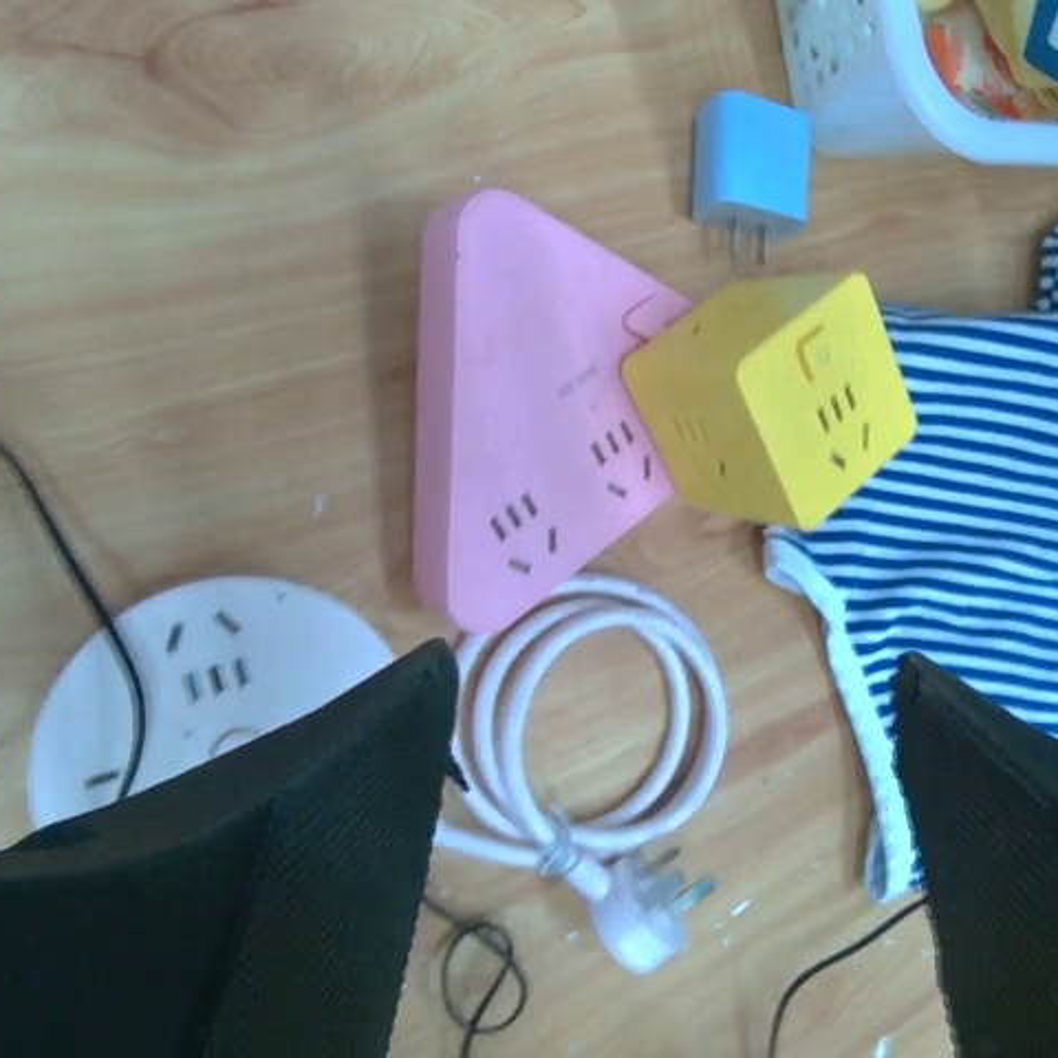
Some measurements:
To correct an aim that landed on the yellow cube @ (770, 397) when the power strip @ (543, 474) was the target, which way in the image should it move, left or right? left
If I poke the charger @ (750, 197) on its left side, will it slide toward the centre of the photo? no
If a text caption were centered exactly between the power strip and the charger, on which side of the caption would the charger be: left or right? right
Using the usual image convention with the origin at the top-left corner, which has a smaller row index: the power strip or the charger? the charger
